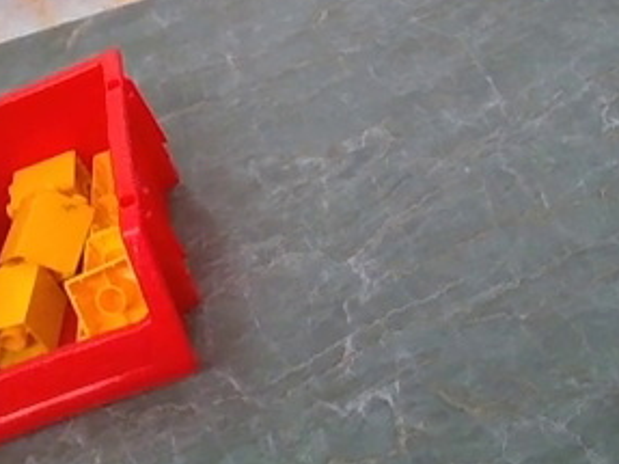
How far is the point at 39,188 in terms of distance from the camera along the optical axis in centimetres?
44.8

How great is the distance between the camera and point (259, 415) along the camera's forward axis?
36.9 centimetres

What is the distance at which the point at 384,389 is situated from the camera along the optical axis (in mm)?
359

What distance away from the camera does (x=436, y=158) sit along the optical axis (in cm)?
43.3

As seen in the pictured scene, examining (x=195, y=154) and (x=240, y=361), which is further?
(x=195, y=154)

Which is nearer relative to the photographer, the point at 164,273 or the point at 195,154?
the point at 164,273

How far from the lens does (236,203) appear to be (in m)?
0.46

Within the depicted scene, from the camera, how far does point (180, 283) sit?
1.298ft

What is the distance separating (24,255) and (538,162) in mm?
259

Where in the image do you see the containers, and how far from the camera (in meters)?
(52,398), 0.363 meters

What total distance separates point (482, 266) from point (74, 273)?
0.20 metres

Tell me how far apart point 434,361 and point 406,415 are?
0.088ft

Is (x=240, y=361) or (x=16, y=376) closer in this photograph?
(x=16, y=376)

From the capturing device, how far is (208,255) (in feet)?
1.44

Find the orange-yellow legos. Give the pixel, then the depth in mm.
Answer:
(46, 270), 423 mm

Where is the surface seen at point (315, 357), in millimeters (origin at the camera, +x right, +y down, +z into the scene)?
(3, 55, 379)

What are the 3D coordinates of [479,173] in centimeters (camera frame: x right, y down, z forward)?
(8.4, -2.9, 41.8)

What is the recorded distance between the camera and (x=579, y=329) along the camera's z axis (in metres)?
0.35

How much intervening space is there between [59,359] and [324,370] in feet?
0.37
